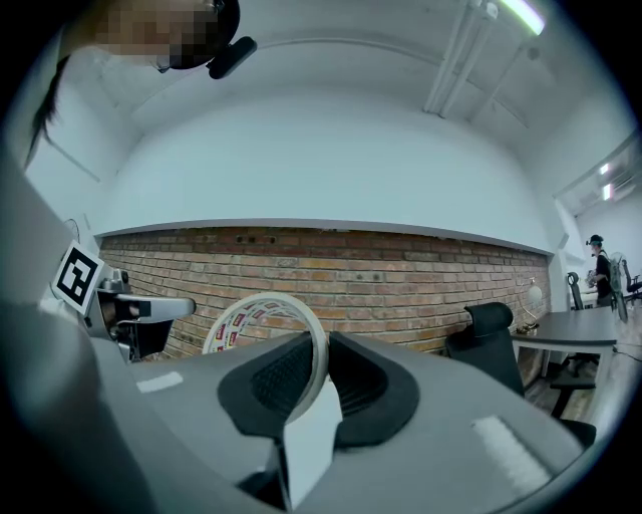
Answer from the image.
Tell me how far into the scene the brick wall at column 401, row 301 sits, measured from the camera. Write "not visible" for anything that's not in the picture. 716 mm
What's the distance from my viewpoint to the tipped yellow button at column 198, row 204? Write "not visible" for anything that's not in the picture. not visible
